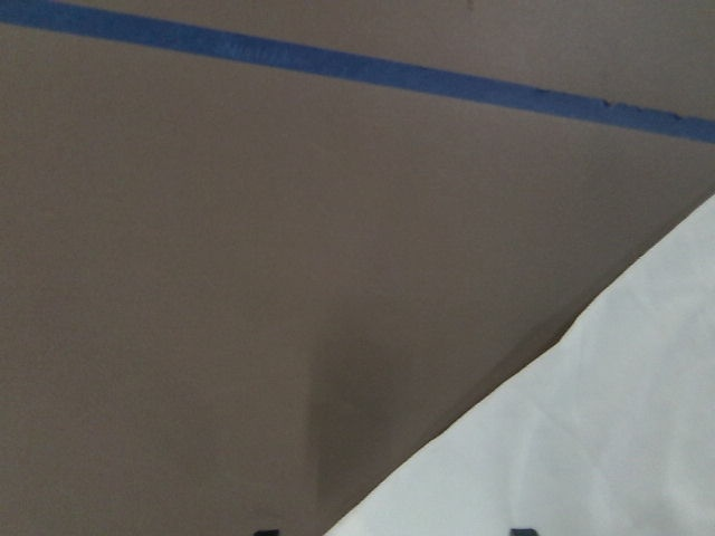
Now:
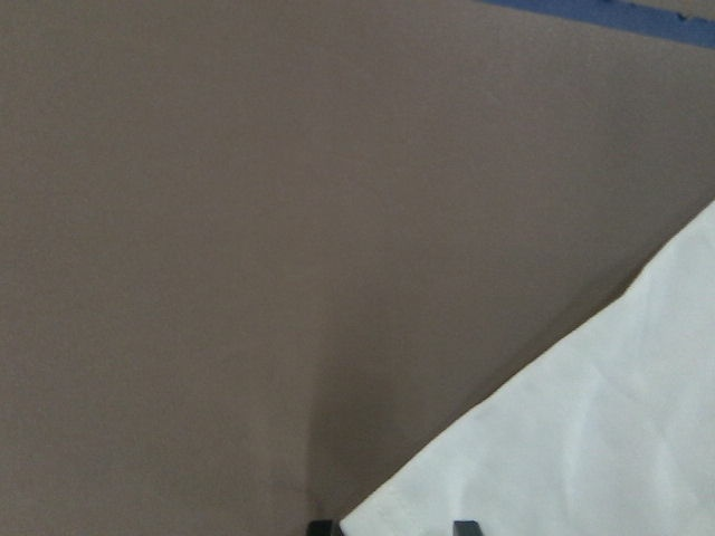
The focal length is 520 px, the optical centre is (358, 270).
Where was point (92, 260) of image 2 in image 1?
[101, 318]
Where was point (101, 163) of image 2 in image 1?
[110, 236]
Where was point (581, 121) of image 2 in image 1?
[520, 192]
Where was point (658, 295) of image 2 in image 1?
[590, 342]
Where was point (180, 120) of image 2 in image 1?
[177, 198]
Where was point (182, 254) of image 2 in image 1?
[178, 311]
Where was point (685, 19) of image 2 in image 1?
[609, 105]
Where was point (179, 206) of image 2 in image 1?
[176, 271]
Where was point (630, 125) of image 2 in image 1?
[564, 195]
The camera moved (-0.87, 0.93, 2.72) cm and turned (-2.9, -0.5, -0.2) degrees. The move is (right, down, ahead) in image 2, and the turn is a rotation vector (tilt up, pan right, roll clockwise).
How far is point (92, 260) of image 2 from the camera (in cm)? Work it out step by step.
Match in image 1: (101, 318)
Lens distortion: small
Corrected for the turn = (101, 318) rotated by (2.9, 0.5, 0.2) degrees = (107, 291)
Parallax in y = 291 - 260 = 31 px
Pixels from centre = 291 - 270 = 21 px
Depth = (focal length * move down - pixels from centre * move ahead) / parallax = (520 * 0.93 - 21 * 2.72) / 31 = (483.6 - 57.12) / 31 = 426.48 / 31 = 13.8 cm
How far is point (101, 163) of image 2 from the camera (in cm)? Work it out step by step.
Match in image 1: (110, 236)
Lens distortion: small
Corrected for the turn = (110, 236) rotated by (2.9, 0.5, 0.2) degrees = (115, 209)
Parallax in y = 209 - 163 = 46 px
Pixels from centre = 209 - 270 = -61 px
Depth = (focal length * move down - pixels from centre * move ahead) / parallax = (520 * 0.93 - (-61) * 2.72) / 46 = (483.6 - (-165.92)) / 46 = 649.52 / 46 = 14.1 cm
